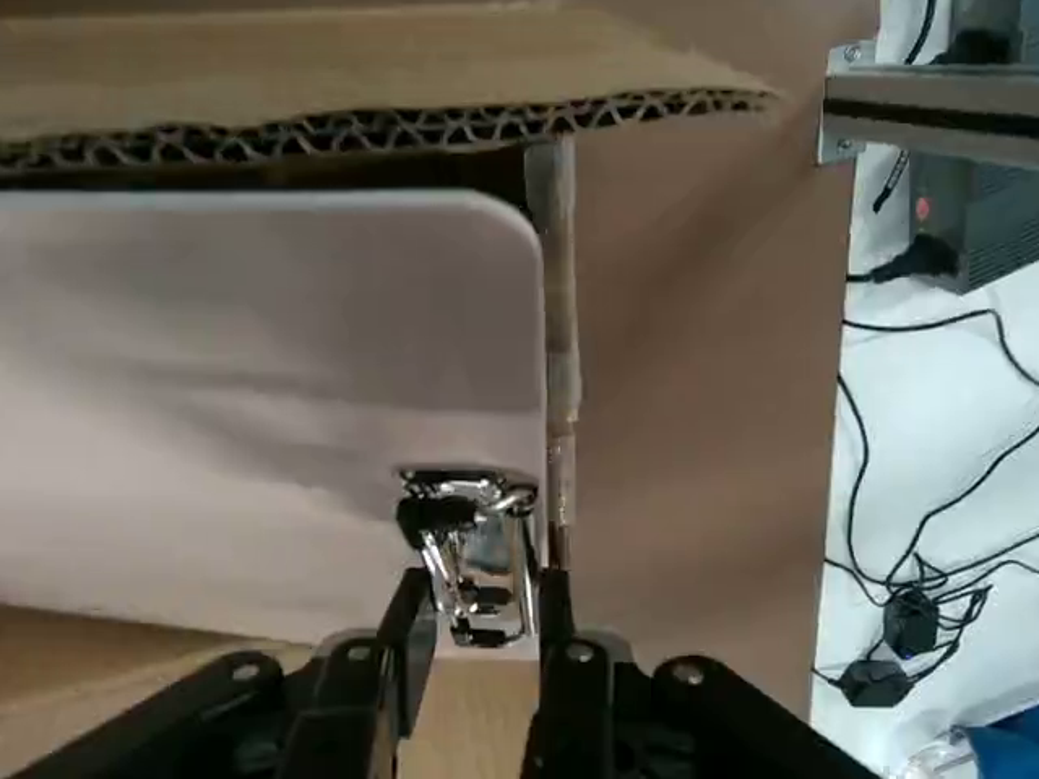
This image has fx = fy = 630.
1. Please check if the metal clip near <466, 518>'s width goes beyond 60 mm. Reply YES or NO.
NO
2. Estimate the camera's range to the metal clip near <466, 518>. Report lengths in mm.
136 mm
